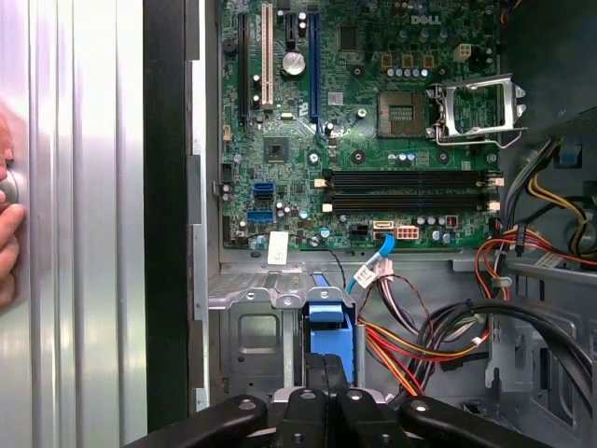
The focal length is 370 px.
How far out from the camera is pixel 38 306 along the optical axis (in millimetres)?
338

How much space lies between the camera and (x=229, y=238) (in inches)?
12.69

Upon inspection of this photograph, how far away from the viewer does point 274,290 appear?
0.193 meters

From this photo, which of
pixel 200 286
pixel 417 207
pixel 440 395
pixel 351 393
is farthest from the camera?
pixel 440 395

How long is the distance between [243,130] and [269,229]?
0.089 meters

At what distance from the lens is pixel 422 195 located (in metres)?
0.320

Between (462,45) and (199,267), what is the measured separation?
0.295 metres

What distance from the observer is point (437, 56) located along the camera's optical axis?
0.326 metres

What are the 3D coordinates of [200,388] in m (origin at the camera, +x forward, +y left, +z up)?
(0.173, 0.046, -0.075)

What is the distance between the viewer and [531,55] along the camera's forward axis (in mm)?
291

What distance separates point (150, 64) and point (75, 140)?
223 mm

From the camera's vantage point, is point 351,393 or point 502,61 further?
point 502,61

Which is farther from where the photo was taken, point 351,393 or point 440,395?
point 440,395

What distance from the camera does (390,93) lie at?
1.067 feet

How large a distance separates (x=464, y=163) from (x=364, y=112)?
100 mm

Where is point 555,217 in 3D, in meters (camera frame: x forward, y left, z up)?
(0.339, -0.238, 0.011)

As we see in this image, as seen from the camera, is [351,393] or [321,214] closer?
[351,393]

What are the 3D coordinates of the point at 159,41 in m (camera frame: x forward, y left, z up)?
(0.165, 0.063, 0.085)

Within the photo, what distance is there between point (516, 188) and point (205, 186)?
0.274 meters

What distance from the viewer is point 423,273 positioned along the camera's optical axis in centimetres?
33.7

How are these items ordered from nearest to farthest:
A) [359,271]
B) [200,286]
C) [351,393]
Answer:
1. [351,393]
2. [200,286]
3. [359,271]

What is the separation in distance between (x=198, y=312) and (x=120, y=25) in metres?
0.304

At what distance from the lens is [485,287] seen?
0.314 m
